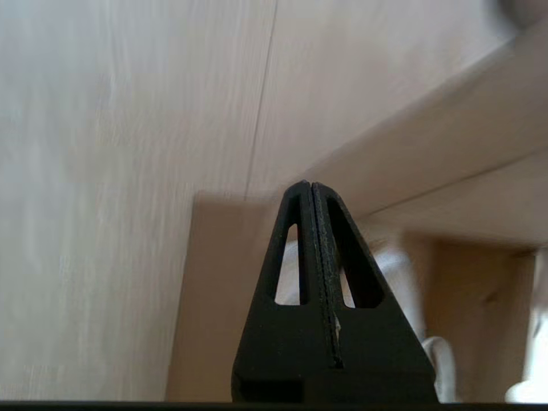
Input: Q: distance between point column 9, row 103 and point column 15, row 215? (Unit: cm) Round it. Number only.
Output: 8
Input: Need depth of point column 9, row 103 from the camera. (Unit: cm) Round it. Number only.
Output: 27
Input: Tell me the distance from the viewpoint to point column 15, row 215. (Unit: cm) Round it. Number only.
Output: 27
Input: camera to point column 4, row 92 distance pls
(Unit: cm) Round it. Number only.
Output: 26
